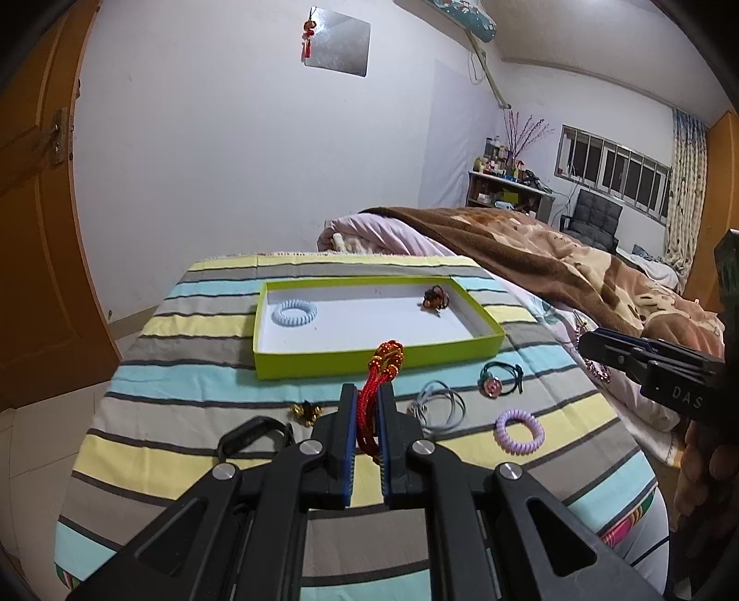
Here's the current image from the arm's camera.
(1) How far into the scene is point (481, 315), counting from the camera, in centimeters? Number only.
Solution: 35.9
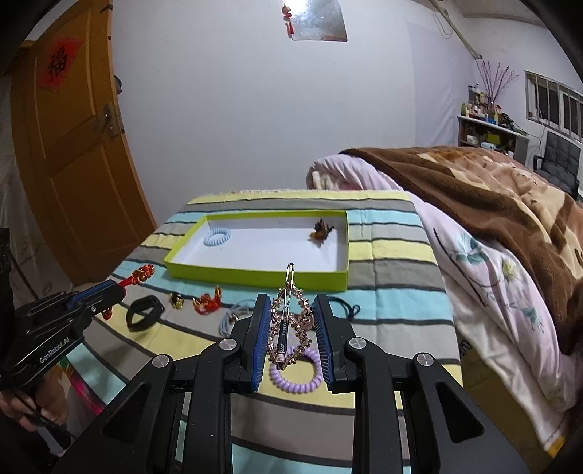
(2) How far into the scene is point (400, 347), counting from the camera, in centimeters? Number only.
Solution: 19.4
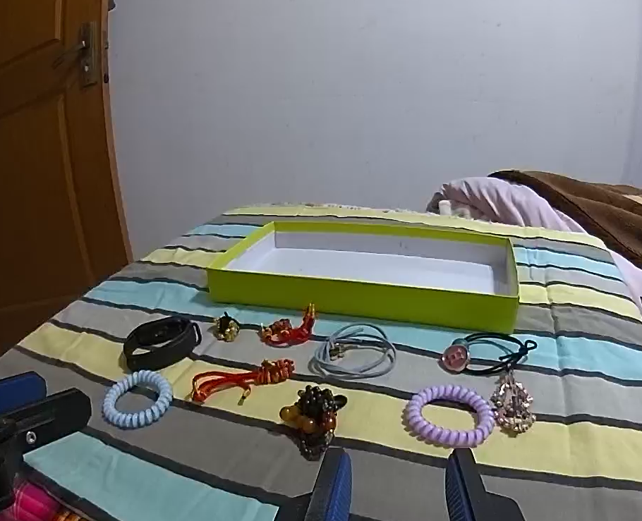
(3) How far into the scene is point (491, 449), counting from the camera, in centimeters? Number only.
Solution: 21.3
